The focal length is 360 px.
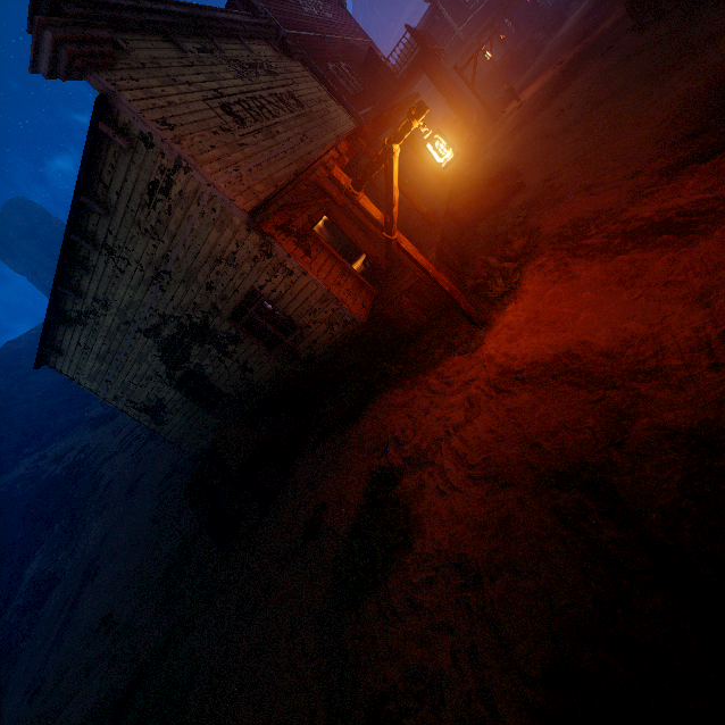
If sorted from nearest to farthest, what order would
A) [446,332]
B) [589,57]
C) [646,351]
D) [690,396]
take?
[690,396]
[646,351]
[446,332]
[589,57]

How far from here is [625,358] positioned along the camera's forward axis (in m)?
3.58

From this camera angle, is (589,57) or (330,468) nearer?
(330,468)

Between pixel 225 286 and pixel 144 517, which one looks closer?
pixel 225 286

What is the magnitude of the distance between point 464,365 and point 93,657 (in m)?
13.7

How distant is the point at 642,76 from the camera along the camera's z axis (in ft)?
26.3

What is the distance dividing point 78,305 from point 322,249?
23.6 feet

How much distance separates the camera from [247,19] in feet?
36.8

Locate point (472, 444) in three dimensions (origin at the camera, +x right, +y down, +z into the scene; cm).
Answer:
(134, 101, 444)

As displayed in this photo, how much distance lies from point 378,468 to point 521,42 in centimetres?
3751

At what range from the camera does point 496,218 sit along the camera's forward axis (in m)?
8.82

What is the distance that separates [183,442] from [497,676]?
44.0 ft

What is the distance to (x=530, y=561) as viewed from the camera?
301 centimetres

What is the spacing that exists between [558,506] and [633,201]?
4685 millimetres

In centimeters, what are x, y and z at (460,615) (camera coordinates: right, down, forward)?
(85, 219, 315)

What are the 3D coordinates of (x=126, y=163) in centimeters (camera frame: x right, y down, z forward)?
(-459, -388, 709)

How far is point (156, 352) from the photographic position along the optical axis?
10.6 metres

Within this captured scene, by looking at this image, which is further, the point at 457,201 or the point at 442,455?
the point at 457,201

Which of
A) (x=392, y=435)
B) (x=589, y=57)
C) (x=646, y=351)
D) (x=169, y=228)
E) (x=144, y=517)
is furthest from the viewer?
(x=144, y=517)

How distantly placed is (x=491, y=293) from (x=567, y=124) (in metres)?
7.15

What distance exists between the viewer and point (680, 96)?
6.18 m

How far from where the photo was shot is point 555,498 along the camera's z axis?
3.20m

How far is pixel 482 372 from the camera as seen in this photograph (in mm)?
5288
